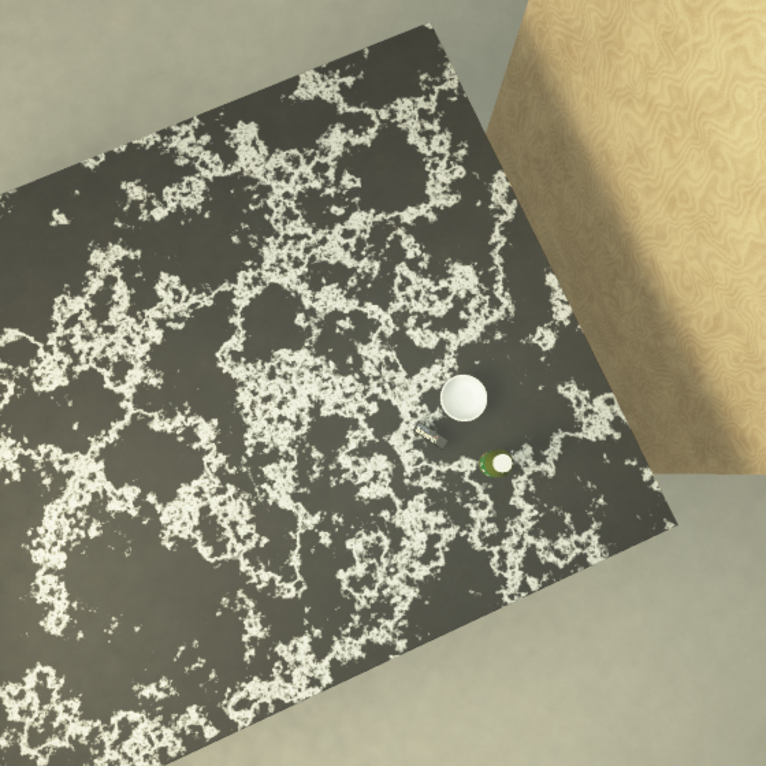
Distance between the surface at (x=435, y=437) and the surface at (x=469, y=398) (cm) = 10
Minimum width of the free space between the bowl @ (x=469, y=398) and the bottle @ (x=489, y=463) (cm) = 6
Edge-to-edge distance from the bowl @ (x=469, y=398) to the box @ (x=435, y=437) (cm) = 4
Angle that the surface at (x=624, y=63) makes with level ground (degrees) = 90
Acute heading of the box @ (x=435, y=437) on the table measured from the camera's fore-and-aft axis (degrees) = 61
